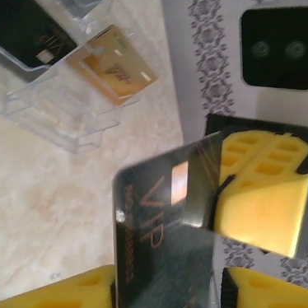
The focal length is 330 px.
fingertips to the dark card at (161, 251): 1 centimetre.
